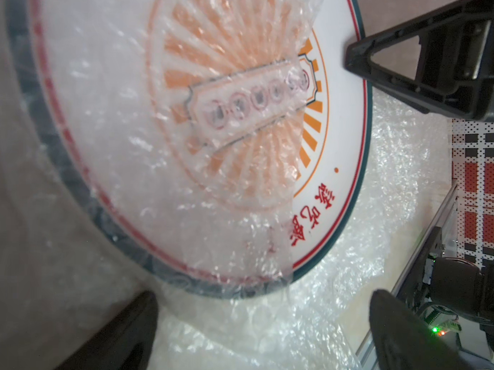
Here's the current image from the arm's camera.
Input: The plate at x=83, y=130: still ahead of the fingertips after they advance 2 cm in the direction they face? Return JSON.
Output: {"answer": false}
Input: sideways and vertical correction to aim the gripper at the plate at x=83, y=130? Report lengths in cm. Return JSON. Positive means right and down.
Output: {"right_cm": -5.4, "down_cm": -6.4}
